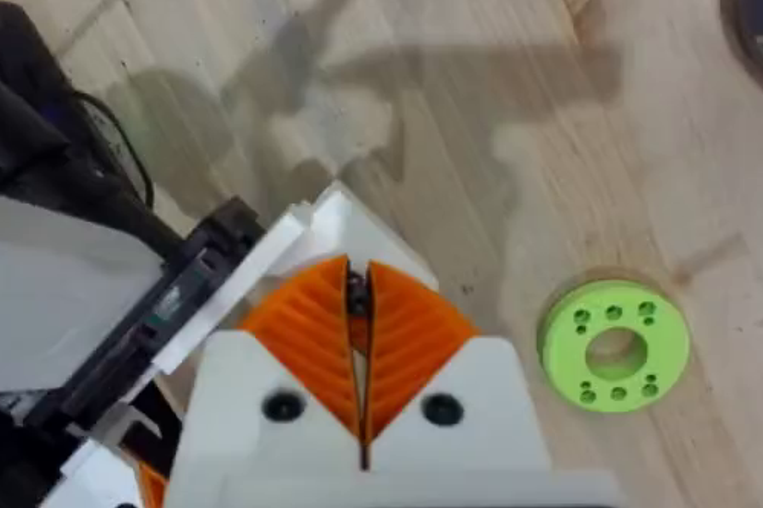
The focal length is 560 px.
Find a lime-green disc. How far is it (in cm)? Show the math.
Location: (618, 380)
Opposite edges: (540, 346), (688, 346)
Apparent size = 688 - 540 = 148 px
Physical size ≈ 9.0 cm
Distance = focal length × physical size / apparent size = 560 × 9.0 / 148 = 34.1 cm
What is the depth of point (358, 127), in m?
0.348
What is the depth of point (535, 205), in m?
0.351
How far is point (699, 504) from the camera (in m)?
0.406
